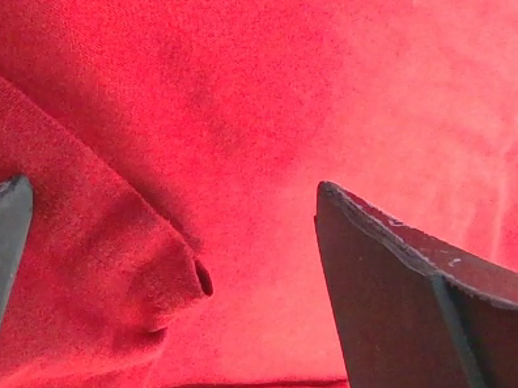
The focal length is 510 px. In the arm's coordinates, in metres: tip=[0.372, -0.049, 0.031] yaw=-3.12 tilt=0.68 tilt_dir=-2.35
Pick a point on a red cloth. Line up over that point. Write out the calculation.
Red cloth: at (182, 18)
Going straight down, the gripper lands at: (135, 158)
Gap right in the image ≈ 0.017 m
Gap up in the image ≈ 0.044 m
Image right, in the arm's axes = (cos(yaw), sin(yaw)) = (cos(-3.12), sin(-3.12)) = (-1.000, -0.022)
Image up, in the arm's axes = (-sin(yaw), cos(yaw)) = (0.022, -1.000)
Move = gap right × image right + gap up × image up = 0.017 × (-1.000, -0.022) + 0.044 × (0.022, -1.000) = (-0.016, -0.044) m
Goal = tip + move = (0.372, -0.049) + (-0.016, -0.044) = (0.356, -0.093) m
Distance to move = √((-0.016)² + (-0.044)²) = 0.047 m
Lined up before moving (within 0.02 m)? 0.047 ≥ 0.02, so no
